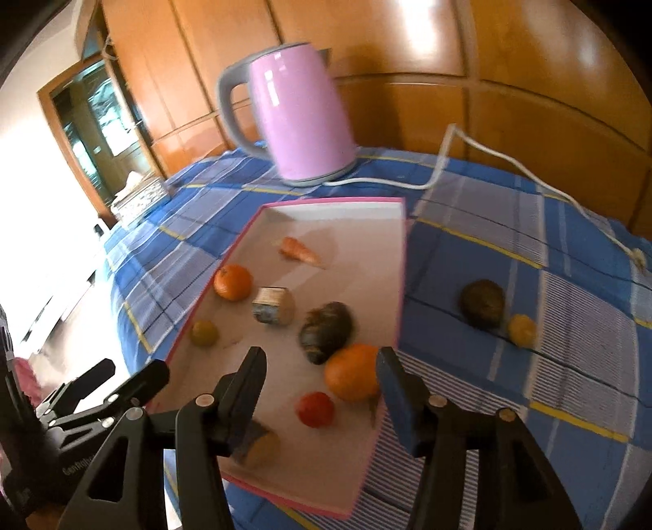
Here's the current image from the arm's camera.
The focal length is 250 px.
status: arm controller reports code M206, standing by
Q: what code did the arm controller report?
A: code M206
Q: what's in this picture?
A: a pink-edged tray of fruit and vegetables sits on a blue checked tablecloth, with a pink kettle behind it and black robot grippers in front.
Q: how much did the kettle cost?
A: can't tell the kettle's price from a photo.
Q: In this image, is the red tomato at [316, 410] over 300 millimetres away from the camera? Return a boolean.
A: False
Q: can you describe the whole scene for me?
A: a table with a blue plaid cloth holds a pale tray with a pink rim, and assorted produce is scattered on and beside it. a pink kettle with a grey handle and a white cord stand near a curved wooden panel at the back. black robot gripper parts reach in from the bottom of the view.
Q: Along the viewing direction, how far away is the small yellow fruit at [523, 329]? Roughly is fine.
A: 149 millimetres.
